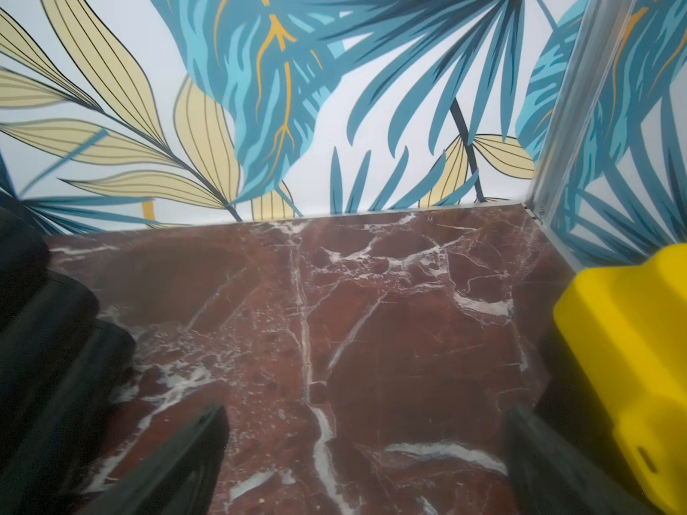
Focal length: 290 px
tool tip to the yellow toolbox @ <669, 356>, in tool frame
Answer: 4.6 inches to the right, 0.2 inches up and 0.8 inches forward
